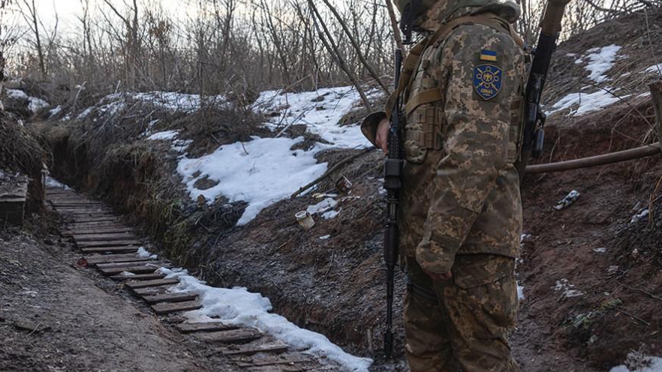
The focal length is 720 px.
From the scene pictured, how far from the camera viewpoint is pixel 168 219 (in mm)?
8623

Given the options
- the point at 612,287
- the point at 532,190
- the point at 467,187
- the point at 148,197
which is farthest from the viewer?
the point at 148,197

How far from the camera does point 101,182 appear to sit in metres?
11.8

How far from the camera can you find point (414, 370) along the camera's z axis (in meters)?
3.18

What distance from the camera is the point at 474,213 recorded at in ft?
9.03

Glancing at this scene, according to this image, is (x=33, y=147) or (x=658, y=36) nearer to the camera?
(x=658, y=36)

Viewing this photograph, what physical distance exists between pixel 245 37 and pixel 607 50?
8.16m

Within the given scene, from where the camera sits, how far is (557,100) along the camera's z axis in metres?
6.29

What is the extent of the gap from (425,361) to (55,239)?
20.2 feet

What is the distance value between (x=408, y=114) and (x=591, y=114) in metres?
2.81

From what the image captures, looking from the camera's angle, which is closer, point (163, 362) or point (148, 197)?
point (163, 362)

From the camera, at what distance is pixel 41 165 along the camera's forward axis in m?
8.78

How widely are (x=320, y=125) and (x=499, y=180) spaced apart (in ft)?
22.4

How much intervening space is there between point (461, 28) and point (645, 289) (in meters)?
1.87

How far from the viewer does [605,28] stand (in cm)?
756

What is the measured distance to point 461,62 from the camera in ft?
9.17

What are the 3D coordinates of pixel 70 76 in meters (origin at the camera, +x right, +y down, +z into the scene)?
(-6.87, -2.89, 18.97)

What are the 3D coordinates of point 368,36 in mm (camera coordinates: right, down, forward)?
(600, -2424, 11667)

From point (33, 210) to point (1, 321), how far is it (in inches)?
166

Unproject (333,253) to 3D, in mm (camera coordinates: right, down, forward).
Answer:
(21, 569, 6144)

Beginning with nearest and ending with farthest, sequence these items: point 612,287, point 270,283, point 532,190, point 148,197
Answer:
point 612,287 < point 532,190 < point 270,283 < point 148,197

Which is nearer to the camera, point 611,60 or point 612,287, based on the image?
point 612,287

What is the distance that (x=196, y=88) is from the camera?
12.6 metres
